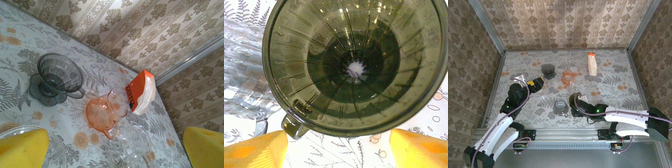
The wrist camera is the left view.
From the tips of the fingers, how far forward along the approach axis is the grey dripper at <58, 78>?
A) 5.9 cm B) 49.5 cm C) 24.4 cm D) 12.0 cm
C)
I'm aiming for the grey dripper at <58, 78>: left or right from here?
A) left B) right
A)
